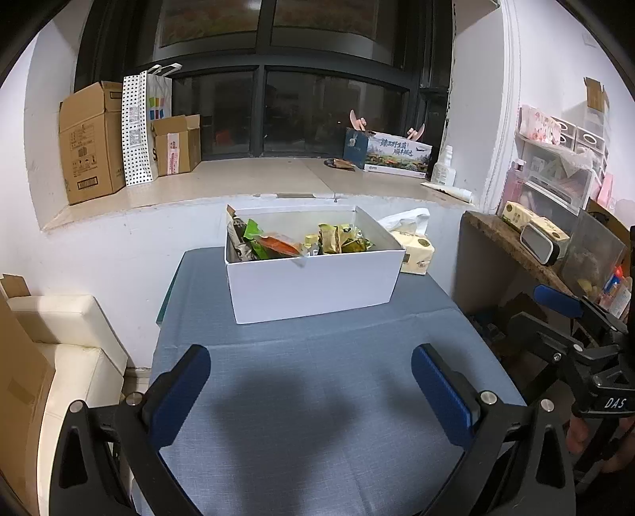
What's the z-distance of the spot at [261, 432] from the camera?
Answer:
24.6 centimetres
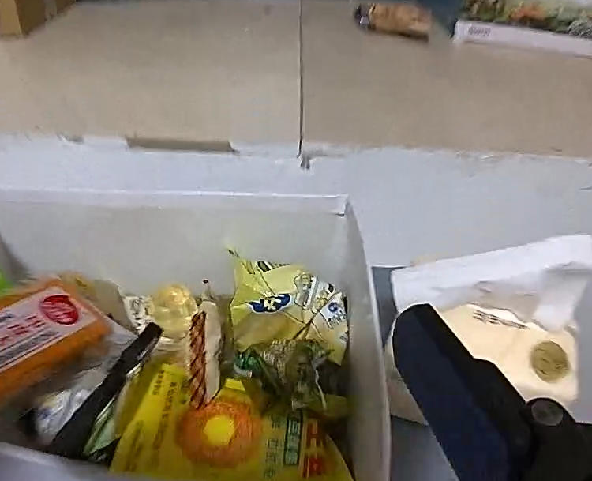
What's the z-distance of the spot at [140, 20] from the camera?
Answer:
65.4 centimetres
